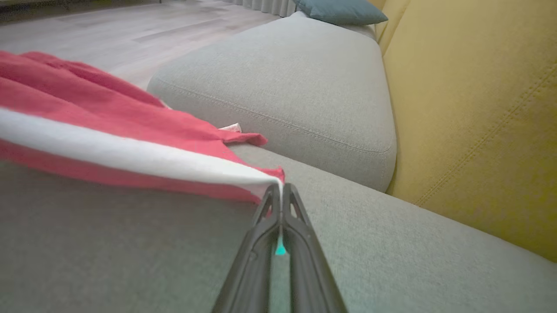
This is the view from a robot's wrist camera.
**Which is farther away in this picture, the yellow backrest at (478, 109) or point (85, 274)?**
yellow backrest at (478, 109)

